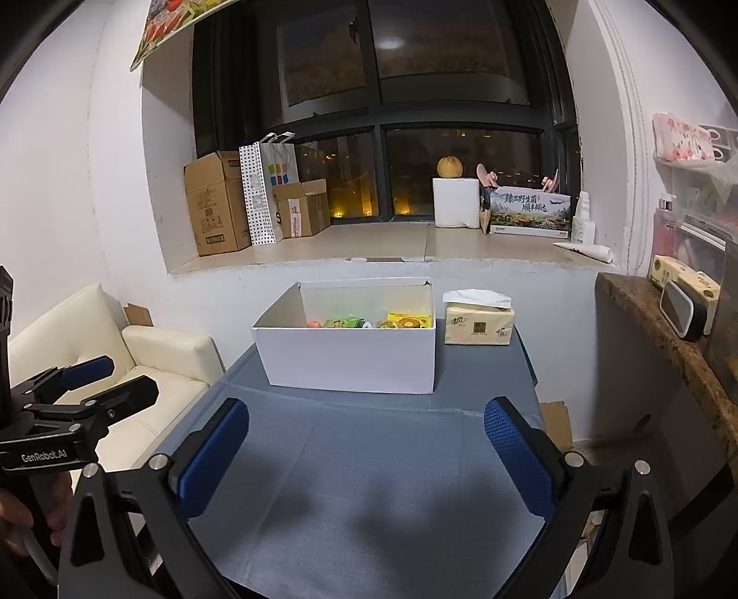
greater camera distance (the spot at (269, 249), the spot at (249, 540)):
the spot at (269, 249)
depth of the spot at (383, 312):
599 millimeters
greater camera distance (the spot at (485, 447), the spot at (190, 142)):
the spot at (190, 142)
